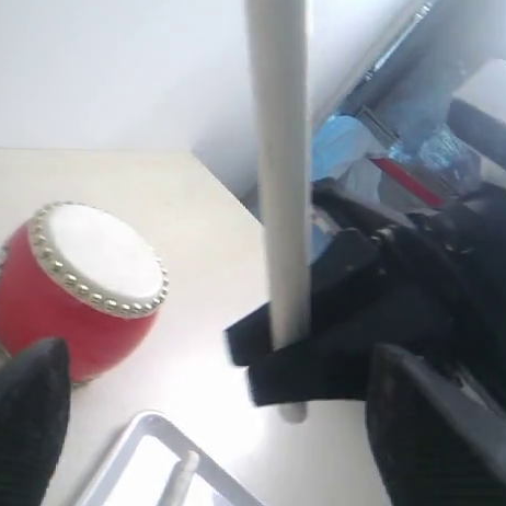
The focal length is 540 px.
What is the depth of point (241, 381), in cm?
61.3
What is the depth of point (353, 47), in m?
1.291
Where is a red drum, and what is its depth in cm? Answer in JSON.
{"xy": [75, 280], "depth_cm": 39.1}
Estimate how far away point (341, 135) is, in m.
2.016
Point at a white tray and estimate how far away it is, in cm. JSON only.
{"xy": [129, 451], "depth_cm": 44.0}
